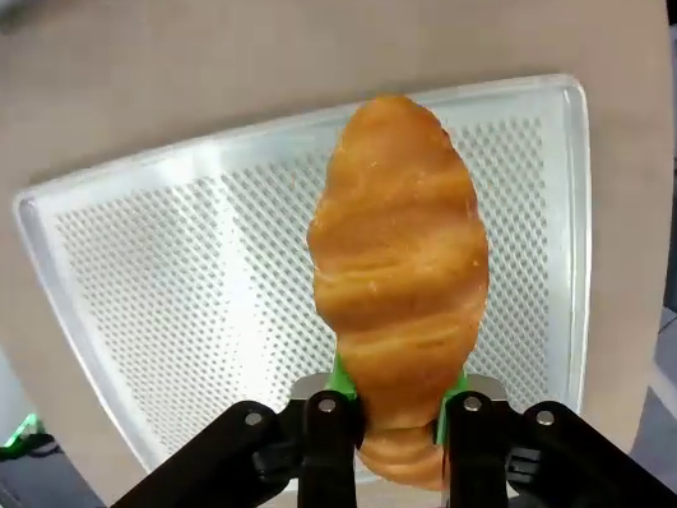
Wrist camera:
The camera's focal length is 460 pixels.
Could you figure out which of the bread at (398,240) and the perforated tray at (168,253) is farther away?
perforated tray
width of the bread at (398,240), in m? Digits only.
0.042
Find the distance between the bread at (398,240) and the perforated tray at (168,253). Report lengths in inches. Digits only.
9.6
